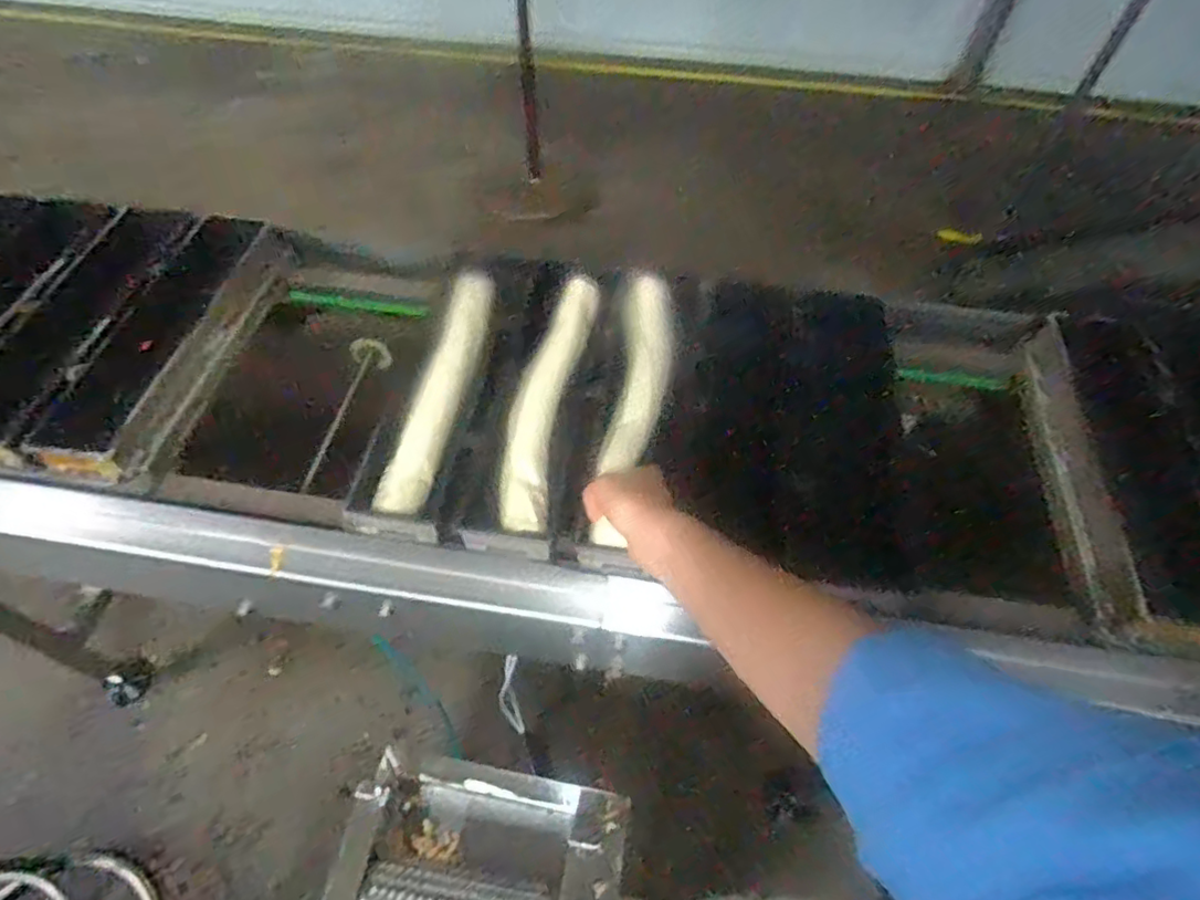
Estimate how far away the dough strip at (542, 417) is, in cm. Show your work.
Opposite edges: (577, 274), (514, 531)
Physical size ≈ 28.6 cm
Apparent size = √((577 - 514)² + (531 - 274)²) = 265 px
Focal length ≈ 660 px
Distance from the camera = focal length · physical size / apparent size = 660 · 28.6 / 265 = 71.2 cm
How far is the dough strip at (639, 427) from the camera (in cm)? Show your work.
Opposite edges: (655, 274), (616, 548)
Physical size ≈ 29.0 cm
Apparent size = √((655 - 616)² + (548 - 274)²) = 277 px
Distance from the camera = focal length · physical size / apparent size = 660 · 29.0 / 277 = 69.1 cm
